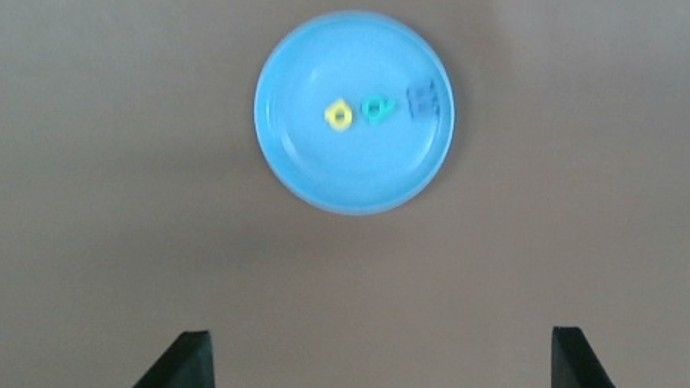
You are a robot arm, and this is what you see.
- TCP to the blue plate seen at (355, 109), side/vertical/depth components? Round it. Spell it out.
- Left six centimetres, then up four centimetres, then forward forty-two centimetres.
